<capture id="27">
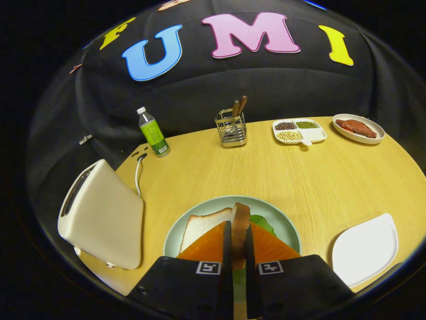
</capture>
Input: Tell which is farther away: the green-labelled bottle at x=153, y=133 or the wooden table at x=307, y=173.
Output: The green-labelled bottle.
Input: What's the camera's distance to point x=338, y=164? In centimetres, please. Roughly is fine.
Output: 23 cm.
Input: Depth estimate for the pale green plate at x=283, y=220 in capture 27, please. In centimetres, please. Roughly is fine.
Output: 17 cm.
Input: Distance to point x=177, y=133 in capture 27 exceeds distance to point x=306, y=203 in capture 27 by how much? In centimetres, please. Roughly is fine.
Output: 50 cm.
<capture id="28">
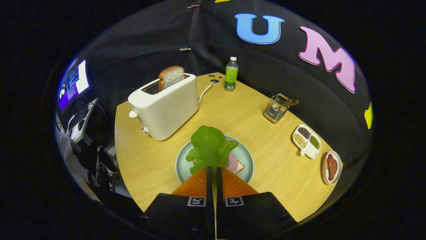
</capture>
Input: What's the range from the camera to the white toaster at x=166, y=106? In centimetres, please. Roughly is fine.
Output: 26 cm.
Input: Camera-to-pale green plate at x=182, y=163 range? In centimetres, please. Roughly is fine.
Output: 26 cm.
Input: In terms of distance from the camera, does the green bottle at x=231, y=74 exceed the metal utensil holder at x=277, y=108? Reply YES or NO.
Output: YES.
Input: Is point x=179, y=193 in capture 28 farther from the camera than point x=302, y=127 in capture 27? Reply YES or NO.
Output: NO.
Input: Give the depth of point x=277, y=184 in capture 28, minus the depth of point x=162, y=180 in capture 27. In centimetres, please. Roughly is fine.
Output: -15 cm.
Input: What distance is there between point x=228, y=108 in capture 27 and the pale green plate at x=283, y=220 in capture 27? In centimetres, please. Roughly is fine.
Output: 52 cm.
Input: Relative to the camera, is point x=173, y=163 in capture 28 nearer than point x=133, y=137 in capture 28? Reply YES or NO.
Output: YES.
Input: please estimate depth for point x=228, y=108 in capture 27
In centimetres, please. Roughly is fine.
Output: 56 cm.
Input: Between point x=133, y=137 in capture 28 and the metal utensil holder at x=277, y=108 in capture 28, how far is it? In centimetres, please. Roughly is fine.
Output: 55 cm.
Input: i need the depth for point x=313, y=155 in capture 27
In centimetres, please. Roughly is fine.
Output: 28 cm.
